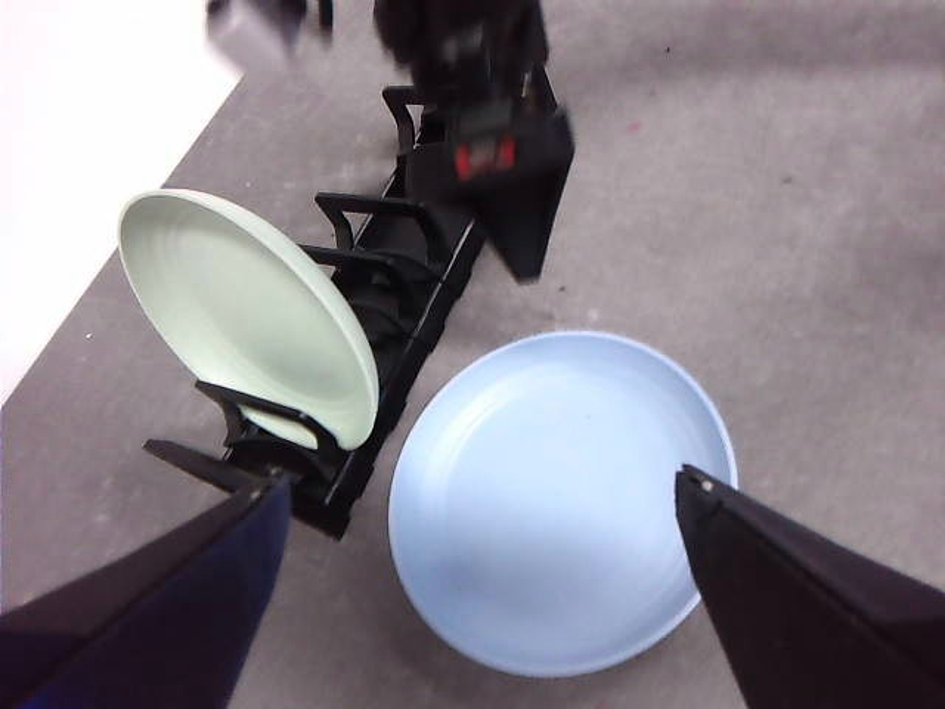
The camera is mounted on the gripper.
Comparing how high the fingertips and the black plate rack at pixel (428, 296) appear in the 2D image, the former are lower.
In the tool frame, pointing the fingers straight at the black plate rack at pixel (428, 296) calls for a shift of 4.0 cm to the left and 5.7 cm down.
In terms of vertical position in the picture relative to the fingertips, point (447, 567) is further down.
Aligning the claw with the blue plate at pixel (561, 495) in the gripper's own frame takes 4.5 cm to the right and 14.1 cm down.
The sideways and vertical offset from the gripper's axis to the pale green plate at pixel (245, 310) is 15.6 cm to the left and 5.5 cm down.
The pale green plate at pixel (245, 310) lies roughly 34.8 cm from the fingertips.
